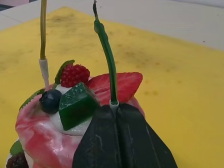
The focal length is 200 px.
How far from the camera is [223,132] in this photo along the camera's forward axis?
0.195 m

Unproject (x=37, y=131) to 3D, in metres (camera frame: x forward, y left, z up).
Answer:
(0.110, 0.044, -0.028)

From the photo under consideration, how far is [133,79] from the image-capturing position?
0.393 feet

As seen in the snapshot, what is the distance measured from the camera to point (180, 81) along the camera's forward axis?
0.262m

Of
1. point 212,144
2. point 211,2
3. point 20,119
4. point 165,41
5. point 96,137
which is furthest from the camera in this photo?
point 211,2

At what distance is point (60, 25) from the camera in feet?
1.404

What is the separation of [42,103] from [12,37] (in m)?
0.338

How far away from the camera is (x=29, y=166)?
126mm

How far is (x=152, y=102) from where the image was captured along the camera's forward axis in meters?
0.229

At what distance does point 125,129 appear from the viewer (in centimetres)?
7.3

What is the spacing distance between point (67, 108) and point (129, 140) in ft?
0.157

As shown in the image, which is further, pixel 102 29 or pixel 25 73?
pixel 25 73

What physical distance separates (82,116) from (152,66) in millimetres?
203

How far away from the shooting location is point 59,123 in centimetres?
10.8

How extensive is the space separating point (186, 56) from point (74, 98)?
25.3 cm

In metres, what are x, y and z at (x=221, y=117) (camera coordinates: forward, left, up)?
(0.210, -0.114, -0.036)

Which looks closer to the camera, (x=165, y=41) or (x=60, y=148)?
(x=60, y=148)

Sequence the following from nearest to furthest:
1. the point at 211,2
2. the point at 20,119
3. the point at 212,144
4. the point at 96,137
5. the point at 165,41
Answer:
the point at 96,137 → the point at 20,119 → the point at 212,144 → the point at 165,41 → the point at 211,2

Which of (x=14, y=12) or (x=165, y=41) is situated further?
(x=14, y=12)

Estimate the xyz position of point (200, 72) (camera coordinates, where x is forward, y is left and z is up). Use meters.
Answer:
(0.279, -0.122, 0.016)

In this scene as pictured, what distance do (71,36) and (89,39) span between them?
4.1cm

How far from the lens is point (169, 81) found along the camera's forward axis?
0.861 ft
